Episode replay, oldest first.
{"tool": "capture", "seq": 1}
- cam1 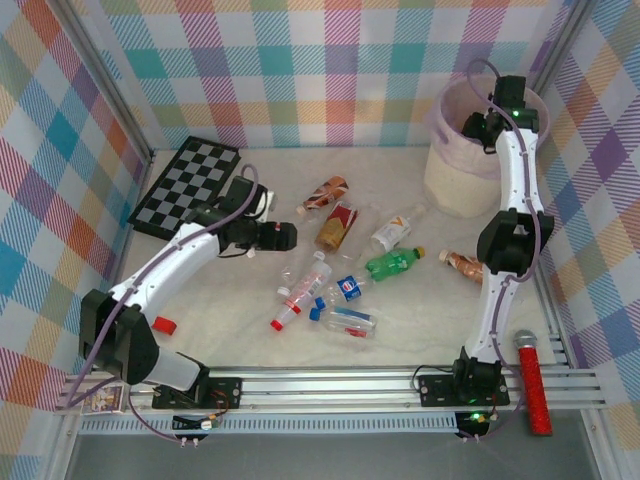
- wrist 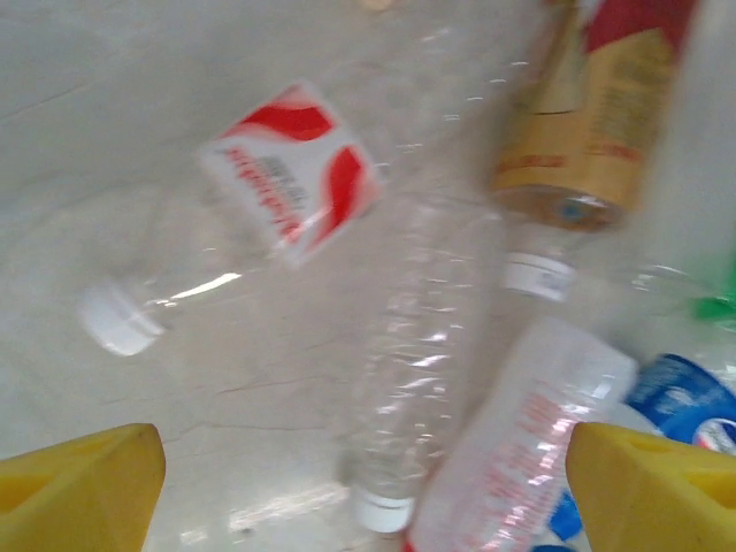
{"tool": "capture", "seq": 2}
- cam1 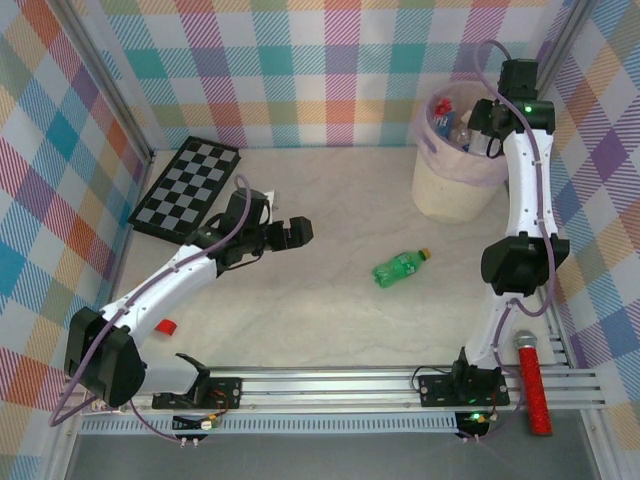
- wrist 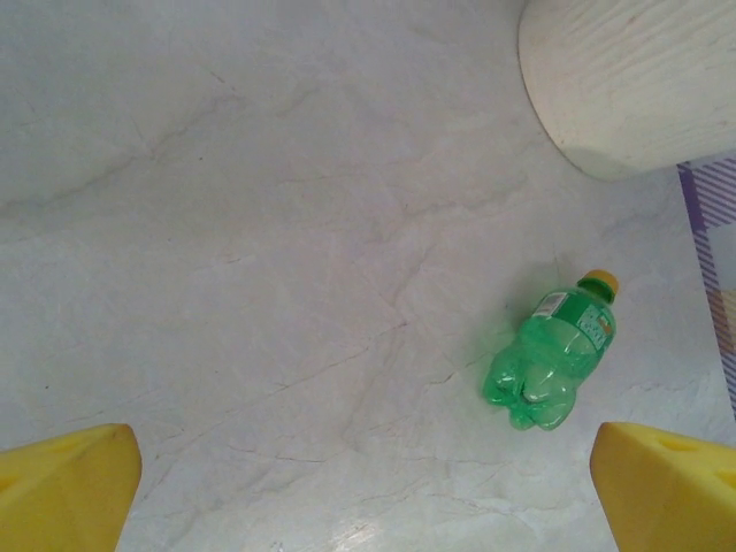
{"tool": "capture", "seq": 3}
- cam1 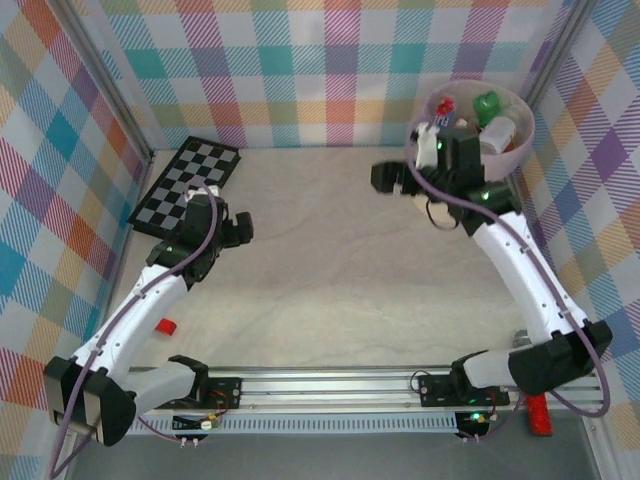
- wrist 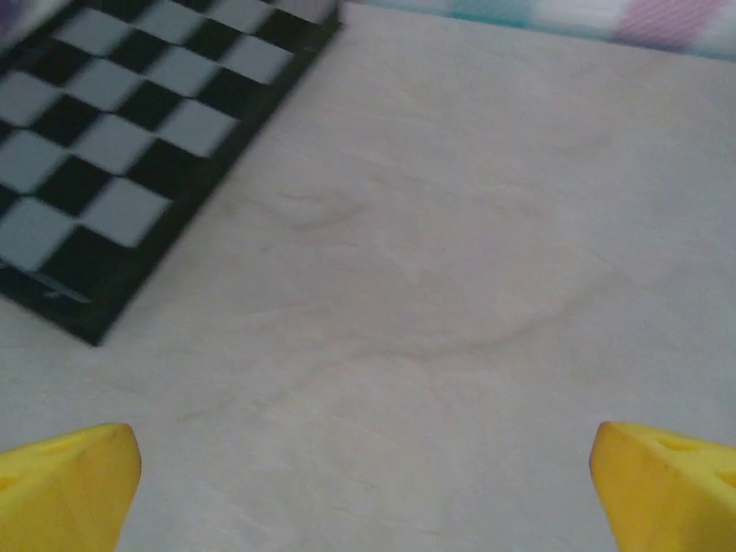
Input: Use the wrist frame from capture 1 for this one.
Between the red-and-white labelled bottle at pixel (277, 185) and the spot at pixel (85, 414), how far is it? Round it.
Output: 0.14 m.
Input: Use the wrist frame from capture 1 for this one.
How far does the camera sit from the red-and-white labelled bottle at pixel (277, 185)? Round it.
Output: 0.16 m.
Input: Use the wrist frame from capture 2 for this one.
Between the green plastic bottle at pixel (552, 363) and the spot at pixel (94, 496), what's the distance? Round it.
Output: 0.29 m.
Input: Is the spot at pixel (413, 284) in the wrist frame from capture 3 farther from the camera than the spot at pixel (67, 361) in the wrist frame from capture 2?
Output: Yes.
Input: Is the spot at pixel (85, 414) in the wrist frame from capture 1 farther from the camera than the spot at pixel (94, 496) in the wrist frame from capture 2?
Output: Yes.
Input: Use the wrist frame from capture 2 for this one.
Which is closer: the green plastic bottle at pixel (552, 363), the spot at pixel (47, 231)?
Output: The spot at pixel (47, 231).
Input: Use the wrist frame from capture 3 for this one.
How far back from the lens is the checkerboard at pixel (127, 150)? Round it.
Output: 0.31 m.
